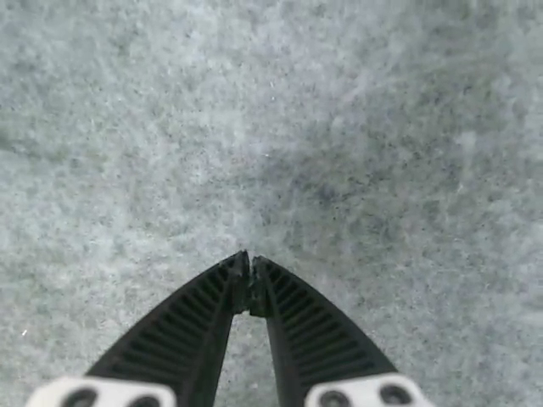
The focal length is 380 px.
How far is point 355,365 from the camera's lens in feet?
0.274

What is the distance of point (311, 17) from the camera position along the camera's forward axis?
130 millimetres

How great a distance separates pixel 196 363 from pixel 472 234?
0.106m

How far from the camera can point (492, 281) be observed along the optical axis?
0.142 metres

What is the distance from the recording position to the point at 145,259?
5.54 inches

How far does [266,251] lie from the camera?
140 mm

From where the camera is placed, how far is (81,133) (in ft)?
0.447

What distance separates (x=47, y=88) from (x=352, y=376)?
0.442ft

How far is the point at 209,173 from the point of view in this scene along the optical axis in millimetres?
137

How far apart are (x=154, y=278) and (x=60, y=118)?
6.6 centimetres

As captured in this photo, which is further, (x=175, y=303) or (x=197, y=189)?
(x=197, y=189)

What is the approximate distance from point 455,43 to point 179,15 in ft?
0.308

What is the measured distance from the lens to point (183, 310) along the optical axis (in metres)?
0.099

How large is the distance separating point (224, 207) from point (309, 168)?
0.111ft

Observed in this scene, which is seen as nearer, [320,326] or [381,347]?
[320,326]

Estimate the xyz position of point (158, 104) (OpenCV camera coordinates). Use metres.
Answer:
(-0.043, -0.035, 0.135)

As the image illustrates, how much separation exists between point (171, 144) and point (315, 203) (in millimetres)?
55

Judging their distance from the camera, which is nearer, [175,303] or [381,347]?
[175,303]

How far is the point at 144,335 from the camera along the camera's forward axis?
8.9 cm

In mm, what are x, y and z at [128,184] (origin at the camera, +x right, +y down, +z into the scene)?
(-55, -7, 138)

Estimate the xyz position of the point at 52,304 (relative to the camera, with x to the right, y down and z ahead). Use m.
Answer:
(-0.085, 0.038, 0.144)
